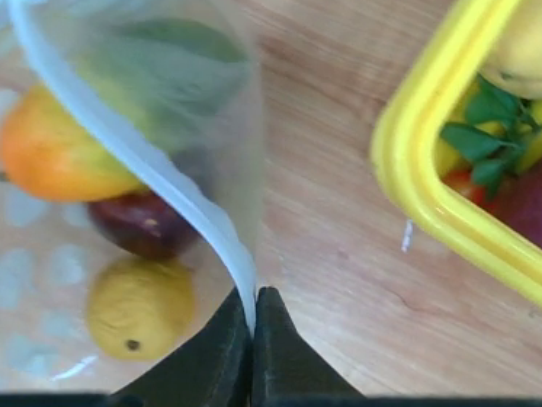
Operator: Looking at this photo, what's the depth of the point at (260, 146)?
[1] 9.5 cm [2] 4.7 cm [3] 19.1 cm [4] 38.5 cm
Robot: [4] 38.5 cm
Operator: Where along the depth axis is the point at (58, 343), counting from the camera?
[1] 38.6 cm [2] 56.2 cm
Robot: [1] 38.6 cm
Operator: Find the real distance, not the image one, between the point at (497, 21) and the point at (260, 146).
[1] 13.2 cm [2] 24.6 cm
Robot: [2] 24.6 cm
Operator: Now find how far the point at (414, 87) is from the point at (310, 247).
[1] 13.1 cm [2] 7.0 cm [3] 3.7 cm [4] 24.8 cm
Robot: [4] 24.8 cm
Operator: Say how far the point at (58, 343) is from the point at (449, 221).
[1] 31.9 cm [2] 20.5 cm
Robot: [1] 31.9 cm
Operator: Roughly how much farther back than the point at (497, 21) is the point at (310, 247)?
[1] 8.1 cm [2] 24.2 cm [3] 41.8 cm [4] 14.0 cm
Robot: [2] 24.2 cm
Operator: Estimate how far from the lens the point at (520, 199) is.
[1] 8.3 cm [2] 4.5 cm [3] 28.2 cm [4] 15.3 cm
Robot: [3] 28.2 cm
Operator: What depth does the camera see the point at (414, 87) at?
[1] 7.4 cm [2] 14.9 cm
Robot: [2] 14.9 cm
